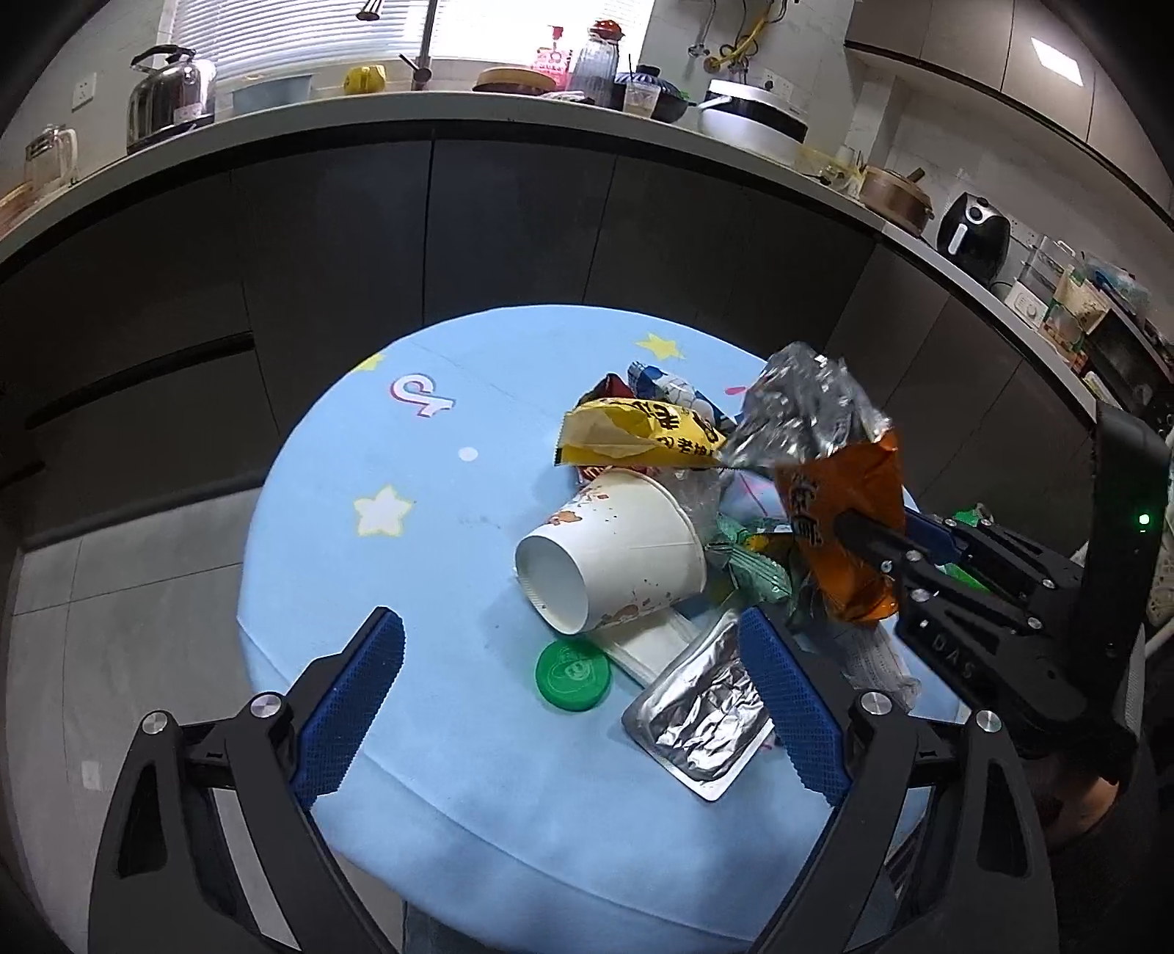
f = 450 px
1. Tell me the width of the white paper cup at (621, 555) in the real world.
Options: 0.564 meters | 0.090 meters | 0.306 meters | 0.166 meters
0.090 meters
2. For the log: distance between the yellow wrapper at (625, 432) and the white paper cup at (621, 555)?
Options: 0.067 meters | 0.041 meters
0.067 meters
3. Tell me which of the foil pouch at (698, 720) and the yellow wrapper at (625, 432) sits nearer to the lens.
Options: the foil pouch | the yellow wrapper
the foil pouch
